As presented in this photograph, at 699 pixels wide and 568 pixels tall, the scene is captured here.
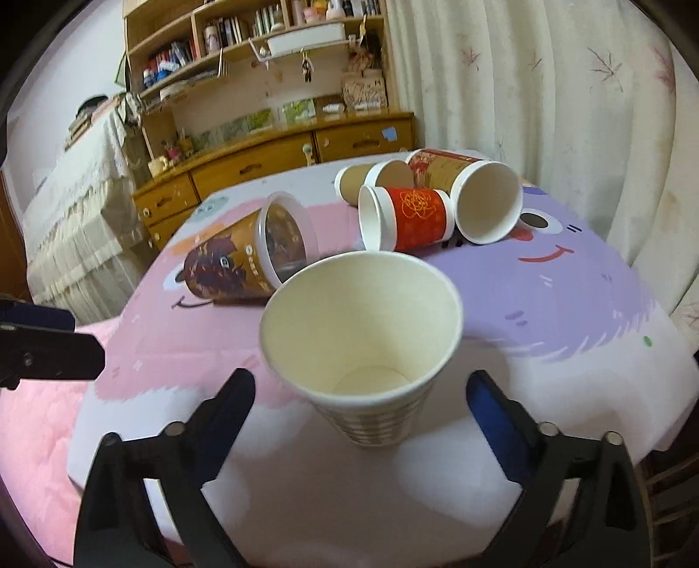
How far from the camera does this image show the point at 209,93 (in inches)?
51.49

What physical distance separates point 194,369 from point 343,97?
6.355 feet

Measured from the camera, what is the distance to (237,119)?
1.518 meters

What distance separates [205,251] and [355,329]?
0.208m

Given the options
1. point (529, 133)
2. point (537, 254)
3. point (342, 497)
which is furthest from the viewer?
point (529, 133)

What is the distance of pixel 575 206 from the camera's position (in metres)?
0.382

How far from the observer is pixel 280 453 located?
0.607 feet

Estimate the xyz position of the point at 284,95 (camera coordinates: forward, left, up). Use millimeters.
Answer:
(1461, 544, 1473)

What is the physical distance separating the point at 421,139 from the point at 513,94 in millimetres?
693

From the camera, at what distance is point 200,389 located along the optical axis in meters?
0.235

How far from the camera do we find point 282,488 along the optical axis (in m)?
0.163

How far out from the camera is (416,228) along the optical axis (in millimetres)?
303

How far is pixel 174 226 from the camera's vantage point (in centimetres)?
127.3

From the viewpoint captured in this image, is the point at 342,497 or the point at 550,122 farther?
the point at 550,122

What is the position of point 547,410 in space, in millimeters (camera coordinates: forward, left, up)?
(174, -160, -94)

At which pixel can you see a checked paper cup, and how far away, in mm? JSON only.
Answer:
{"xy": [371, 341], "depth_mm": 190}

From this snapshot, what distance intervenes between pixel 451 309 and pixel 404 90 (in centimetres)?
149.0

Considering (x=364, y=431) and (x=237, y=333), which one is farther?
(x=237, y=333)
